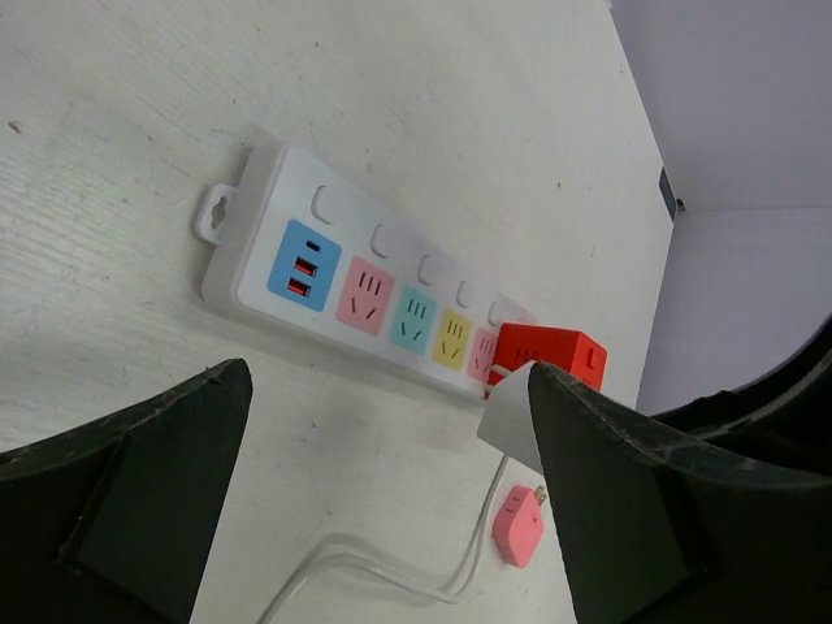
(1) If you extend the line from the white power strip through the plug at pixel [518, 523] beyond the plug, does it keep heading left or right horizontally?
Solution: right
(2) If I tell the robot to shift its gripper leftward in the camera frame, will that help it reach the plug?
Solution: no
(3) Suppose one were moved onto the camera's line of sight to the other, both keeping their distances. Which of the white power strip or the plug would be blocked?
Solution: the plug
